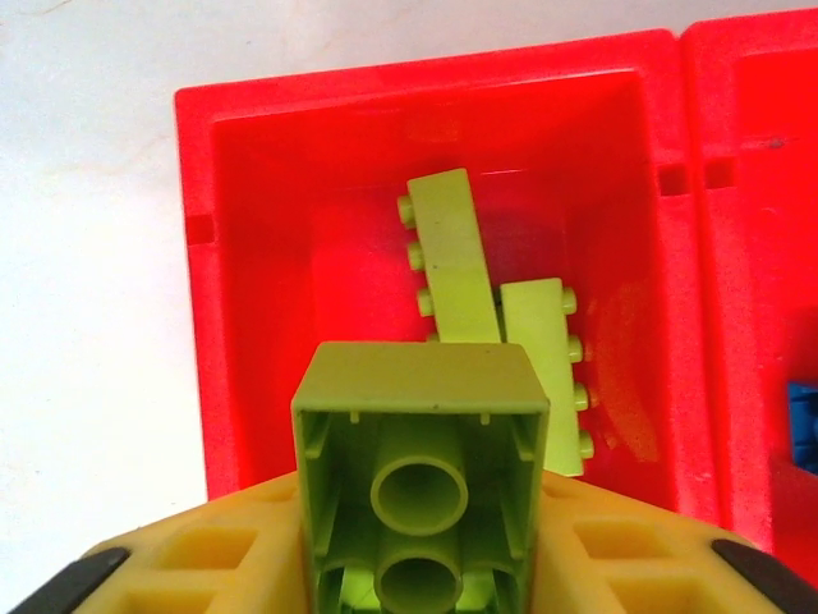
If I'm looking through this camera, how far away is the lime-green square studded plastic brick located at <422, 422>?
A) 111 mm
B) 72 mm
B
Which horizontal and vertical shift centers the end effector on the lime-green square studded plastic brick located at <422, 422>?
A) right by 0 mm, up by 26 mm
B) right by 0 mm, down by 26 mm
A
